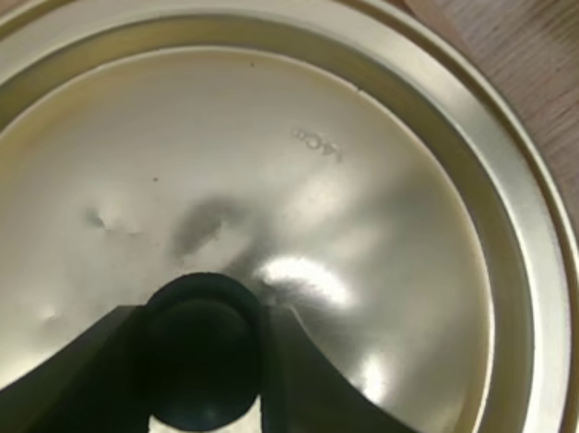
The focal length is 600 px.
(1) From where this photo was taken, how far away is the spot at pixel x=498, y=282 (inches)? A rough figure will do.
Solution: Around 6 in.
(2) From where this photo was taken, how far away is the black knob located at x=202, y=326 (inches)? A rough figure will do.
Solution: Around 4 in.
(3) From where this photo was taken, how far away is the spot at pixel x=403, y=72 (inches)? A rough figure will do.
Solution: Around 5 in.
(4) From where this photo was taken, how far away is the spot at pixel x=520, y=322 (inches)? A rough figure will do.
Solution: Around 6 in.
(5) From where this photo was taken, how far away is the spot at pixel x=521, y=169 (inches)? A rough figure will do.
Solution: Around 6 in.
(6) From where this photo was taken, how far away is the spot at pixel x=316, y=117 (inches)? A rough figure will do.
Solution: Around 5 in.
